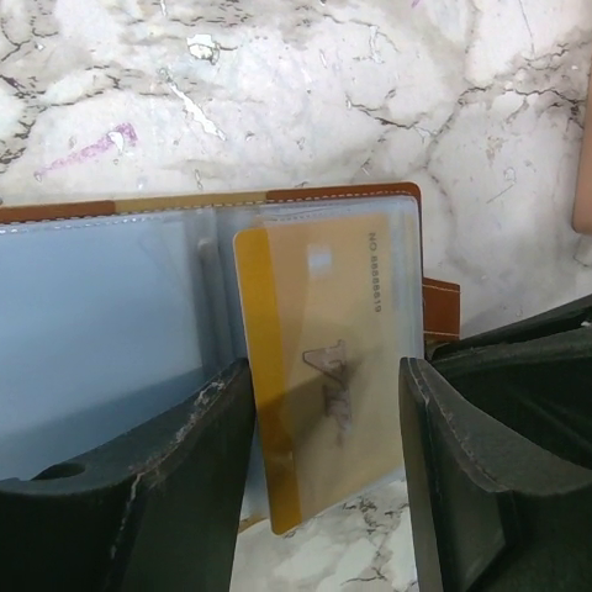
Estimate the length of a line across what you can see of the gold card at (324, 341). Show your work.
True span ≈ 8.5 cm
Opposite edges: (310, 223), (344, 498)
Span in the image = √((344 - 310)² + (498 - 223)²) = 277 px
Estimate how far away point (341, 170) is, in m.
0.174
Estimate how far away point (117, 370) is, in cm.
12.9
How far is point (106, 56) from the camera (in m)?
0.132
